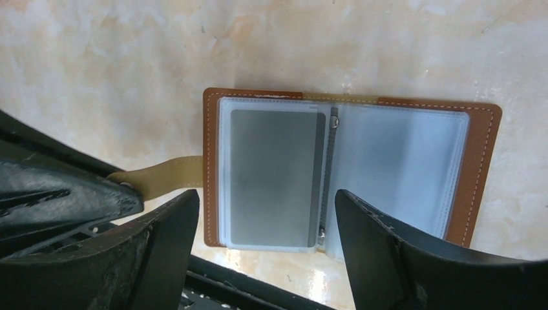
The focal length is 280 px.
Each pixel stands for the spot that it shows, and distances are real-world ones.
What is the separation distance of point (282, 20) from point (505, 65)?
0.118 m

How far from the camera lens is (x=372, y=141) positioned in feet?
0.510

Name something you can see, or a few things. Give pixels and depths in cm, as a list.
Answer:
- grey card (277, 177): 16.5 cm
- card holder (387, 169): 15.6 cm

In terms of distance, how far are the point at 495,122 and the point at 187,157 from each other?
0.169 metres

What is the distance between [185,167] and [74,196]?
5.7 cm

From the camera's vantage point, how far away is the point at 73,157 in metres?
0.139

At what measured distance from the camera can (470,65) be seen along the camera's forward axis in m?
0.137

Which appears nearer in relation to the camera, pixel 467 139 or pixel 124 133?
pixel 467 139

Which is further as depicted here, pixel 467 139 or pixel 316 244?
pixel 316 244

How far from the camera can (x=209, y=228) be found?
179 mm

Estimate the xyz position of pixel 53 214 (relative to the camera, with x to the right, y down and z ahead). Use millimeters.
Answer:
(-108, 28, 135)

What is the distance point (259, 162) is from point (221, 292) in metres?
0.139

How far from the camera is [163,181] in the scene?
16.2 centimetres

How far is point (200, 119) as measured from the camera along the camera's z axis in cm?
20.3

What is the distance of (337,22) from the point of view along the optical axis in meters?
0.156

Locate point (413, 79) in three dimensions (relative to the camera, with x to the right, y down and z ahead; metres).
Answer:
(0.074, -0.041, 0.148)

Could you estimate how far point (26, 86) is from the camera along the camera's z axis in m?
0.270

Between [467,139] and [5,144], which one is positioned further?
[467,139]
